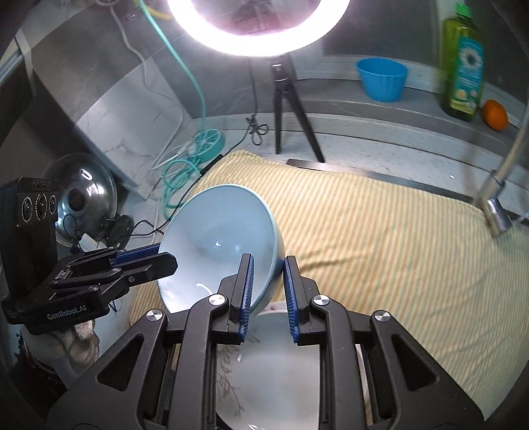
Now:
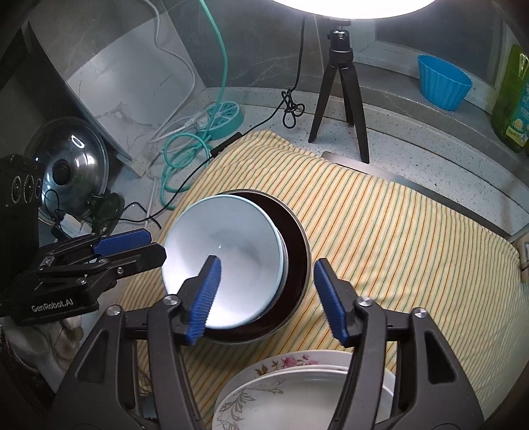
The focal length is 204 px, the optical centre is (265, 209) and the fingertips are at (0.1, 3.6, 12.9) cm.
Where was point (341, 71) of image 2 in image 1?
[285, 94]
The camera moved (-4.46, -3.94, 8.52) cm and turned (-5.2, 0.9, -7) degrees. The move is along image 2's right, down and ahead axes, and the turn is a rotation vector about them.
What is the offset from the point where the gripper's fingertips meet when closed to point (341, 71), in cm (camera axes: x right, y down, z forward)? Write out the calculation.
In image 1: (285, 94)
Lens distortion: too large to triangulate
Depth ≈ 20.5 cm
Right of the camera ≈ 9.8 cm
Down from the camera ≈ -17.6 cm
From the fingertips = (right, down, depth) − fingertips = (9.8, -17.6, 20.5) − (0.1, 3.6, 12.9) = (9.7, -21.2, 7.6) cm
If I closed now, would that point be between the fingertips? no
